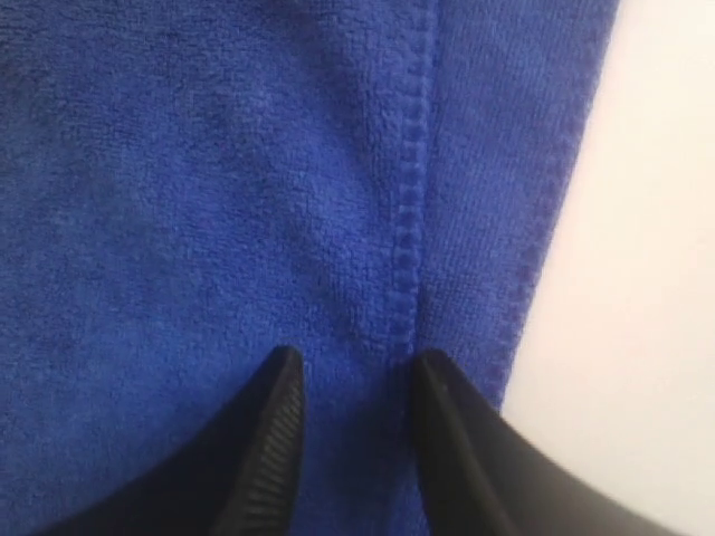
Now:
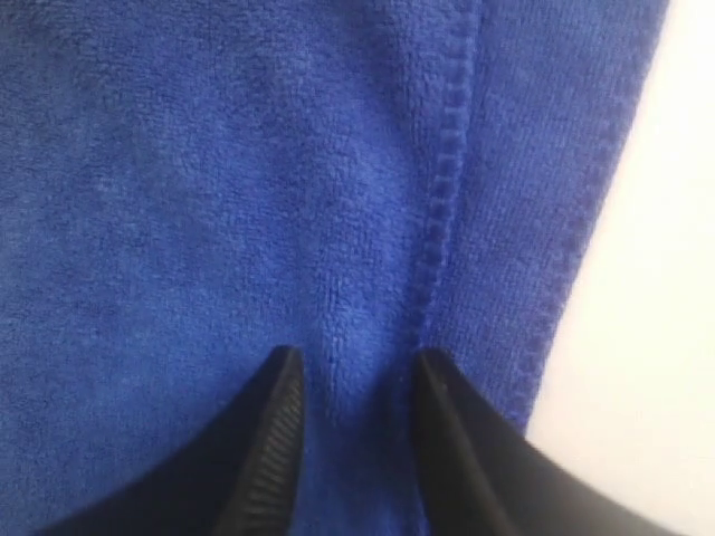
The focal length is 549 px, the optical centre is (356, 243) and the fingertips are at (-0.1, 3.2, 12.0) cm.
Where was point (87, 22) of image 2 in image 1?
[46, 60]
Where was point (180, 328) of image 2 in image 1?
[135, 361]
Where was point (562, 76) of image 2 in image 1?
[510, 115]
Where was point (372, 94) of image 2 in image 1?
[331, 130]
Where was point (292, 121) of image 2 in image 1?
[252, 157]
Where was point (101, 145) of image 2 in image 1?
[58, 179]
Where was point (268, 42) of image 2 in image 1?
[227, 82]
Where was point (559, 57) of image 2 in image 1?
[506, 97]
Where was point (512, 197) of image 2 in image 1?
[467, 227]
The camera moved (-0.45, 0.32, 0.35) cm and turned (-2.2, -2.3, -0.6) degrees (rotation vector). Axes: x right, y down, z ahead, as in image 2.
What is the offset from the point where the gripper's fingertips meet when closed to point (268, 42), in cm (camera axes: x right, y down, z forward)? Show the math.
Match in image 1: (227, 82)
Lens distortion: small
Corrected for the turn = (227, 82) rotated by (2.2, 2.3, 0.6) degrees = (250, 59)
Parallax in x = 250 - 268 = -18 px
Pixels from centre = 250 - 356 = -106 px
Depth = (focal length × move right - pixels from centre × move ahead) / parallax = (549 × (-0.45) - (-106) × 0.35) / (-18) = (-247.05 - (-37.1)) / (-18) = -209.95 / (-18) = 11.7 cm
Right of the camera = (x - centre x) × depth / focal length = (268 - 356) × 11.7 / 549 = -1.9 cm
Down from the camera = (y - centre y) × depth / focal length = (42 - 243) × 11.7 / 549 = -4.3 cm
Offset = (right, down, depth) - fingertips = (-1.9, -4.3, 11.7) - (-0.1, 3.2, 12.0) = (-1.8, -7.5, -0.3) cm
Between the fingers? no
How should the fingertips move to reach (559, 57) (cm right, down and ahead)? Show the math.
Match in image 1: (506, 97)
Lens distortion: small
Corrected for the turn = (506, 97) rotated by (2.2, 2.3, 0.6) degrees = (533, 74)
Parallax in x = 533 - 559 = -26 px
Pixels from centre = 533 - 356 = 177 px
Depth = (focal length × move right - pixels from centre × move ahead) / parallax = (549 × (-0.45) - 177 × 0.35) / (-26) = (-247.05 - 61.95) / (-26) = -309 / (-26) = 11.9 cm
Right of the camera = (x - centre x) × depth / focal length = (559 - 356) × 11.9 / 549 = 4.4 cm
Down from the camera = (y - centre y) × depth / focal length = (57 - 243) × 11.9 / 549 = -4.0 cm
Offset = (right, down, depth) - fingertips = (4.4, -4.0, 11.9) - (-0.1, 3.2, 12.0) = (4.5, -7.2, -0.1) cm
Between the fingers? no
